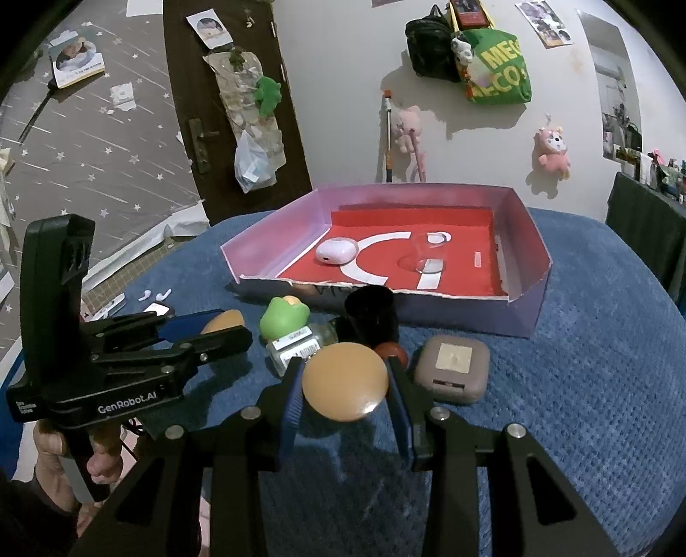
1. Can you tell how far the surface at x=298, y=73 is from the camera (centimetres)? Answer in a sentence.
Relative to the camera, the surface at x=298, y=73 sits at a depth of 113.3 centimetres.
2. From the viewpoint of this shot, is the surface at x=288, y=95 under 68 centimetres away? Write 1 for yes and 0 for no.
0
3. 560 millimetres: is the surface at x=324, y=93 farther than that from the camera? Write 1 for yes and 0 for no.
1
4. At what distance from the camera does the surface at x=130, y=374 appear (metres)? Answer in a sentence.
From where the picture was taken, the surface at x=130, y=374 is about 0.091 metres away.
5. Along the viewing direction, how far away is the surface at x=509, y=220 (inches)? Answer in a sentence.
The surface at x=509, y=220 sits 11.5 inches from the camera.
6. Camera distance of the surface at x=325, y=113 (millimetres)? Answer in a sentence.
The range from the camera to the surface at x=325, y=113 is 1265 millimetres.
